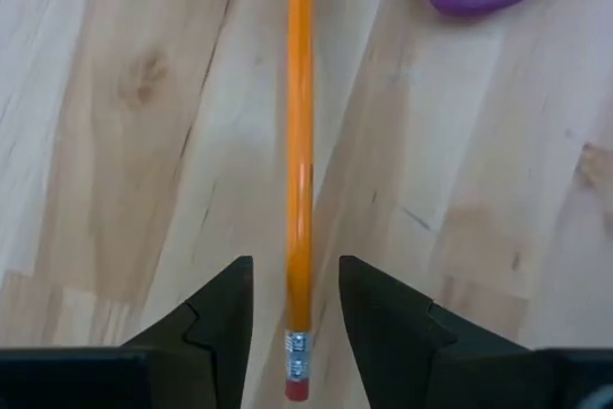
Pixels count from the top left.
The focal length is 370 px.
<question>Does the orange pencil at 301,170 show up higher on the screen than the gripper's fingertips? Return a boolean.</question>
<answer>true</answer>
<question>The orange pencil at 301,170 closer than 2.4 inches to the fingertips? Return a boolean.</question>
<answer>true</answer>
